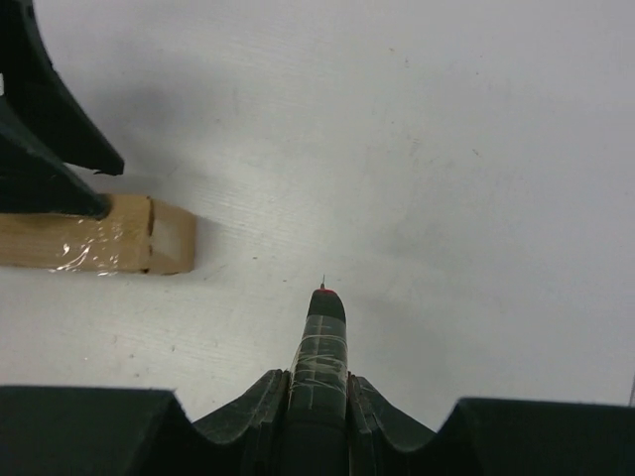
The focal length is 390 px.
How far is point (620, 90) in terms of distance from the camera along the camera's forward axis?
0.339 m

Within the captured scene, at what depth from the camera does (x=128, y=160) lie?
33.9cm

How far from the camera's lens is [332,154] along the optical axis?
340mm

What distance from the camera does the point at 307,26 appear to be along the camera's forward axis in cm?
33.9

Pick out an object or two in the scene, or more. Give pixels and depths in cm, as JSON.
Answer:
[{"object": "utility knife", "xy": [322, 327], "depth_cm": 13.4}]

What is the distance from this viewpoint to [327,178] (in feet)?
1.117

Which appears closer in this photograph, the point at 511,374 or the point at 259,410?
the point at 259,410

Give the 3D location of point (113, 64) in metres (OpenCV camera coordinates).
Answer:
(-0.177, -0.150, 0.338)

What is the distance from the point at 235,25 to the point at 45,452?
36.8 centimetres

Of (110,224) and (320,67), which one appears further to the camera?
(320,67)

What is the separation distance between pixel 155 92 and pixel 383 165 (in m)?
0.209

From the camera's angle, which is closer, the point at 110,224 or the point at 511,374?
the point at 110,224

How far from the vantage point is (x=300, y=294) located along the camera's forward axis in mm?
342

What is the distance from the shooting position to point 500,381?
343mm

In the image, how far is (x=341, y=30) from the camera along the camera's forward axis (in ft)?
1.112

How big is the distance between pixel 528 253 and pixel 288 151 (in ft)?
0.752

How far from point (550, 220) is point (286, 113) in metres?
0.250

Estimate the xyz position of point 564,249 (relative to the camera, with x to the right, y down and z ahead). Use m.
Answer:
(0.219, 0.011, 0.341)
